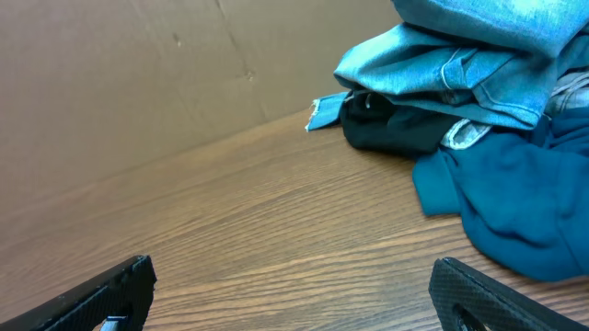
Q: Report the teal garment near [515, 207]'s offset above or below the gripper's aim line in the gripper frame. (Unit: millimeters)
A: 58 mm down.
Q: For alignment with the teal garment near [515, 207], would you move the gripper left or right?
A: Right.
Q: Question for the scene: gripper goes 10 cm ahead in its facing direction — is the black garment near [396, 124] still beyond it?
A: Yes.
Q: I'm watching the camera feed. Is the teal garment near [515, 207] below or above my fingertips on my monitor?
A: Above.
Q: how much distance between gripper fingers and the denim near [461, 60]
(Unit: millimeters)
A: Around 284 mm.
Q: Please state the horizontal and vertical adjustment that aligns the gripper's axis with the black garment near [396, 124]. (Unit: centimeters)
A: 12.2 cm to the right, then 3.3 cm down.
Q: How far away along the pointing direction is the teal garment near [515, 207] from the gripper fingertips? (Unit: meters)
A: Around 0.130 m.
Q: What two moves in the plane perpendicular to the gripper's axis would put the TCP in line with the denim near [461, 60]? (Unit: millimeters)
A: 161 mm to the right, then 44 mm up.
